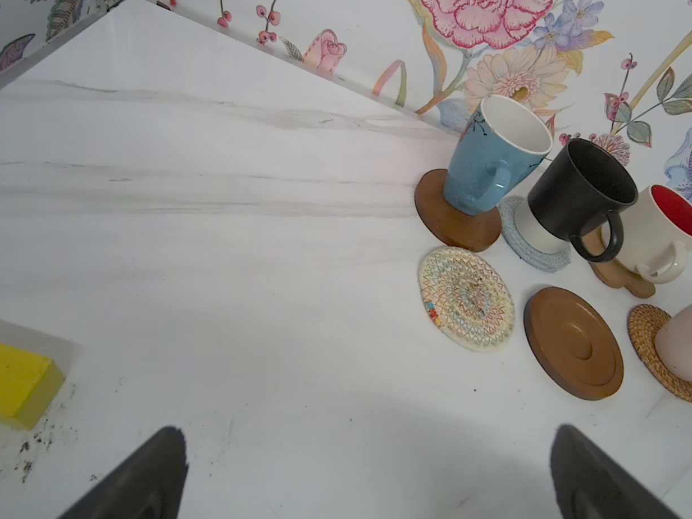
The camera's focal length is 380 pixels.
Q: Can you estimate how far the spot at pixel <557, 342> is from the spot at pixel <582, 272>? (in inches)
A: 5.3 in
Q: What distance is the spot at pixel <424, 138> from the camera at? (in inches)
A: 19.5 in
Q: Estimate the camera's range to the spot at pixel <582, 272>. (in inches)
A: 17.8 in
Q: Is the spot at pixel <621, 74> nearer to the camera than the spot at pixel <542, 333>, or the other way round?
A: the spot at pixel <542, 333>
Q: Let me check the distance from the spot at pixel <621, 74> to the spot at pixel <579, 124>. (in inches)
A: 3.0 in
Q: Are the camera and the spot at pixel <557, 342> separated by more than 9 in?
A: yes
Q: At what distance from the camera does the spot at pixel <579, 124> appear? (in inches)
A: 20.9 in
